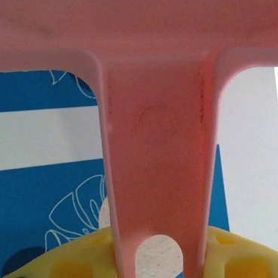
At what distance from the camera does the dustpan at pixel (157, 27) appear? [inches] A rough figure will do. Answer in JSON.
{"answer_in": 4}
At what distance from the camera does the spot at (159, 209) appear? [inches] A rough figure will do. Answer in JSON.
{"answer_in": 3}
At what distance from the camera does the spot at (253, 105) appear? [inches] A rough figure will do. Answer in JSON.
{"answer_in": 28}
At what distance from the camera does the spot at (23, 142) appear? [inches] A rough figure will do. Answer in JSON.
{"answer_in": 23}
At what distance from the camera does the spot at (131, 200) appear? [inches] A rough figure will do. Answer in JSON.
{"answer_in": 3}
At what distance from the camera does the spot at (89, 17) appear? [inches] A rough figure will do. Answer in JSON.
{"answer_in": 4}
